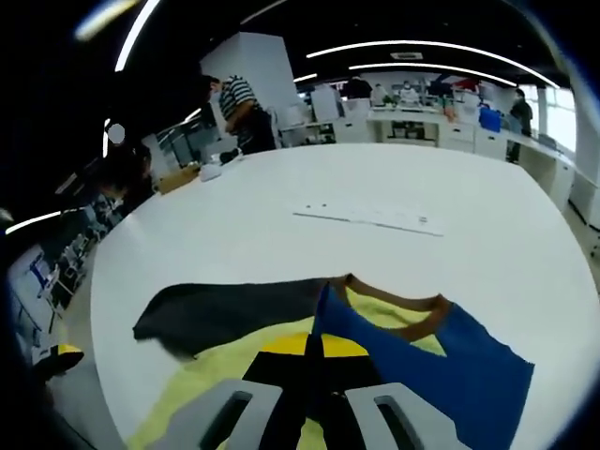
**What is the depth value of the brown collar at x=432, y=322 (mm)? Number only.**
167

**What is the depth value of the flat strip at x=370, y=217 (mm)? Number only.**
340

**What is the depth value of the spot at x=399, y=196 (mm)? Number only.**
373

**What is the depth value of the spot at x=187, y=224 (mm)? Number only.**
514

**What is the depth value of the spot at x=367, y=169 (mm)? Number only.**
510

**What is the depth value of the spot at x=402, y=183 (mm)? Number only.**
415

